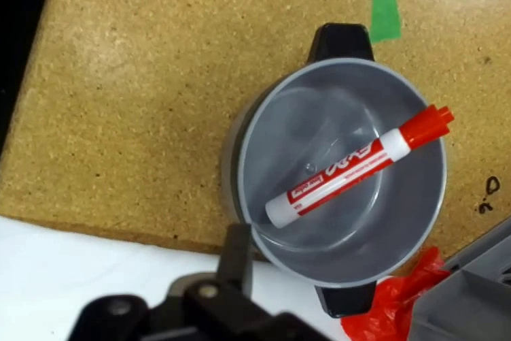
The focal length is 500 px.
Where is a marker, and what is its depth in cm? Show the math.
Location: (425, 127)
Edges: (268, 217), (450, 112)
Size in the image = sqrt((450 - 268)^2 + (217 - 112)^2) = 210 px
Actual size ≈ 11.9 cm
Distance from the camera = focal length * actual size / size in the image = 500 * 11.9 / 210 = 28.3 cm
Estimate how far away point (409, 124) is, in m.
0.276
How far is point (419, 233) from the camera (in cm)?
30.5
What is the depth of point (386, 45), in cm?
33.4
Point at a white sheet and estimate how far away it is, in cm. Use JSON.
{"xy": [33, 270], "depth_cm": 26.9}
